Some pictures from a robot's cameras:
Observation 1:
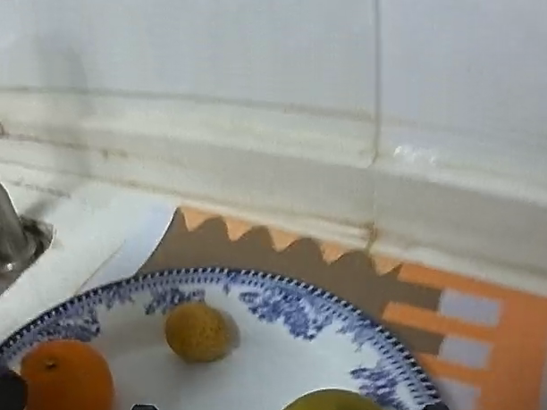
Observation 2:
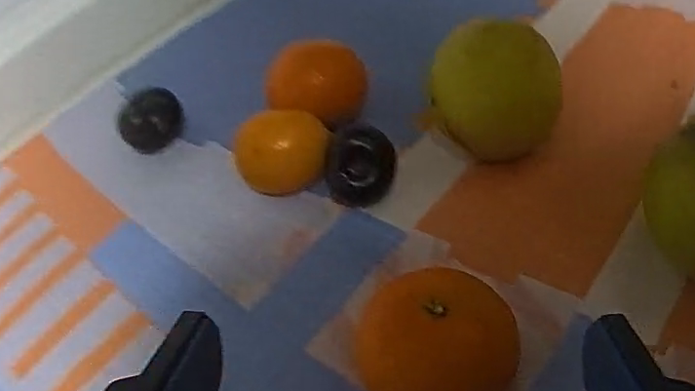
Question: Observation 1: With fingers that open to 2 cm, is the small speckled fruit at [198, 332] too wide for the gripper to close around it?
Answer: Yes.

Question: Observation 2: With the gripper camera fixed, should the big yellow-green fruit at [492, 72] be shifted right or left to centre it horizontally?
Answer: Left.

